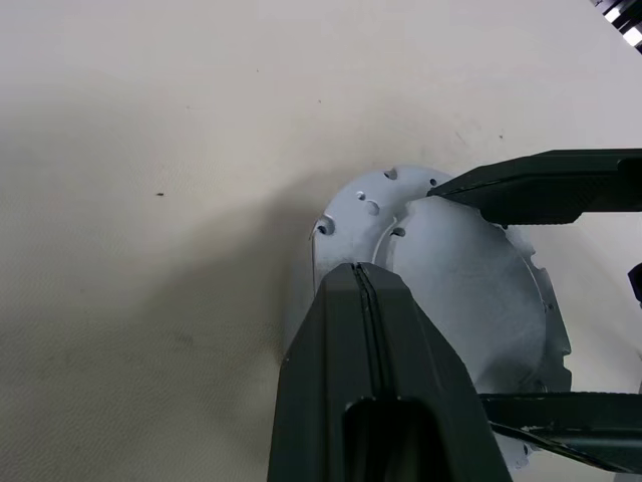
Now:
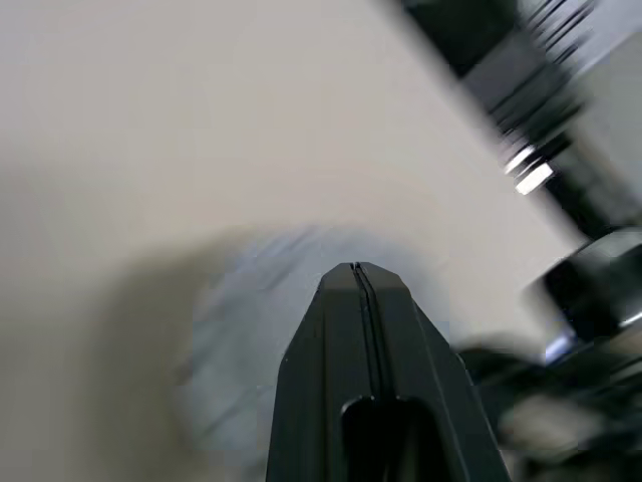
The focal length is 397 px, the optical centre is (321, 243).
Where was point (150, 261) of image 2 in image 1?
[224, 206]
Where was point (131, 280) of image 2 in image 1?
[208, 230]
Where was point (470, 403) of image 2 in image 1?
on the gripper
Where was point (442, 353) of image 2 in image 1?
on the gripper
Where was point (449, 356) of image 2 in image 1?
on the gripper
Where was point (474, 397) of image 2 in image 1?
on the gripper
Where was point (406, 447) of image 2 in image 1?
on the gripper
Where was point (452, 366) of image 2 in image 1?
on the gripper
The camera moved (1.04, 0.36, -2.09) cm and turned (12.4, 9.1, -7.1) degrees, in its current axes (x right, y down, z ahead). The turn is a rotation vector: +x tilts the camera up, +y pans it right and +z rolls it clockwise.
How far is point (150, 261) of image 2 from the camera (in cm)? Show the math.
Match in image 1: (224, 206)
Lens distortion: small
With the camera's turn undone = (224, 206) rotated by (-12.4, -9.1, 7.1) degrees = (154, 276)
Disparity in y = 276 − 261 = 15 px
Pixels from centre = 276 − 243 = 33 px
Depth = (focal length × move down − pixels from centre × move ahead) / disparity = (397 × 0.36 − 33 × (-2.09)) / 15 = (142.92 − (-68.97)) / 15 = 211.89 / 15 = 14.1 cm
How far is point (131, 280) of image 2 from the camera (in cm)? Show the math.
Match in image 1: (208, 230)
Lens distortion: small
With the camera's turn undone = (208, 230) rotated by (-12.4, -9.1, 7.1) degrees = (131, 299)
Disparity in y = 299 − 280 = 19 px
Pixels from centre = 299 − 243 = 56 px
Depth = (focal length × move down − pixels from centre × move ahead) / disparity = (397 × 0.36 − 56 × (-2.09)) / 19 = (142.92 − (-117.04)) / 19 = 259.96 / 19 = 13.7 cm
